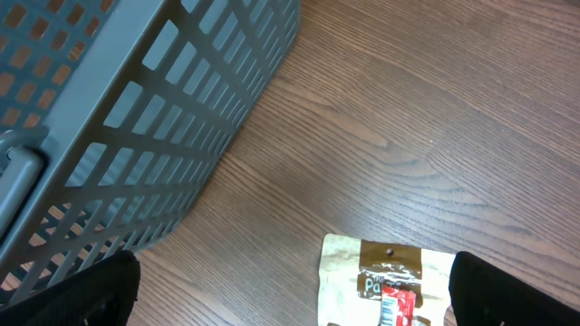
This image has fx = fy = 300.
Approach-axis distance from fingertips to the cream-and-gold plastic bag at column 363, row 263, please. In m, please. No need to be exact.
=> 0.18 metres
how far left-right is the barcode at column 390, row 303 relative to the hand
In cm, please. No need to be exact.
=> right by 11 centimetres
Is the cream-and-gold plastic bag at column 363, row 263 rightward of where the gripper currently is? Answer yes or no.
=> yes
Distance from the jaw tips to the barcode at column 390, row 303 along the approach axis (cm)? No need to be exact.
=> 14 centimetres
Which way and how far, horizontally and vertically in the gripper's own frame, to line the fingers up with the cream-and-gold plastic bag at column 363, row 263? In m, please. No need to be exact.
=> right by 0.08 metres, down by 0.18 metres
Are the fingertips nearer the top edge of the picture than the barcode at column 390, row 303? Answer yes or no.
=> yes
